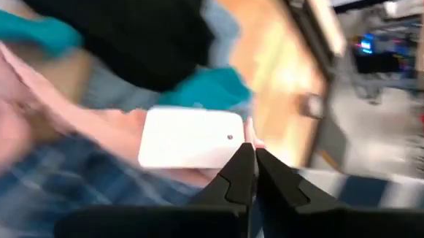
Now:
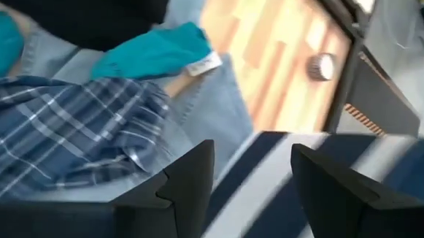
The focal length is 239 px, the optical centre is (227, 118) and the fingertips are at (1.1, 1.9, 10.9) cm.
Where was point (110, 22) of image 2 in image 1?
[169, 64]
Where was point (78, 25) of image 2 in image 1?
[142, 65]
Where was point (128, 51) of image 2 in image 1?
[193, 94]
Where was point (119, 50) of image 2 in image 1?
[186, 92]
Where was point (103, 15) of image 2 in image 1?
[164, 56]
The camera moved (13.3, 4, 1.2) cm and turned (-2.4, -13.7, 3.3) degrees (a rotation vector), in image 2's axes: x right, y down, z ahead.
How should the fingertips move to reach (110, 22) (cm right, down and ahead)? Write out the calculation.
In image 1: (169, 64)
Lens distortion: small
Without the rotation = (169, 64) rotated by (2.4, 13.7, -3.3) degrees = (224, 57)
Disparity in x = 224 - 110 = 114 px
Pixels from centre = 224 - 227 = -3 px
Depth = (focal length * move right - pixels from centre * move ahead) / disparity = (239 * 13.3 - (-3) * 1.2) / 114 = (3178.7 - (-3.6)) / 114 = 3182.3 / 114 = 27.9 cm
Right of the camera ~ -13.8 cm
Down from the camera ~ -11.3 cm
Offset = (right, down, depth) - fingertips = (-13.8, -11.3, 27.9) - (1.1, 1.9, 10.9) = (-14.9, -13.2, 17.0) cm
If I closed now, would that point be between the fingertips? no
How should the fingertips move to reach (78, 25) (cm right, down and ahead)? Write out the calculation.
In image 1: (142, 65)
Lens distortion: small
Without the rotation = (142, 65) rotated by (2.4, 13.7, -3.3) degrees = (199, 61)
Disparity in x = 199 - 78 = 121 px
Pixels from centre = 199 - 227 = -28 px
Depth = (focal length * move right - pixels from centre * move ahead) / disparity = (239 * 13.3 - (-28) * 1.2) / 121 = (3178.7 - (-33.6)) / 121 = 3212.3 / 121 = 26.5 cm
Right of the camera ~ -16.8 cm
Down from the camera ~ -10.5 cm
Offset = (right, down, depth) - fingertips = (-16.8, -10.5, 26.5) - (1.1, 1.9, 10.9) = (-17.9, -12.4, 15.6) cm
If I closed now, would that point be between the fingertips? no
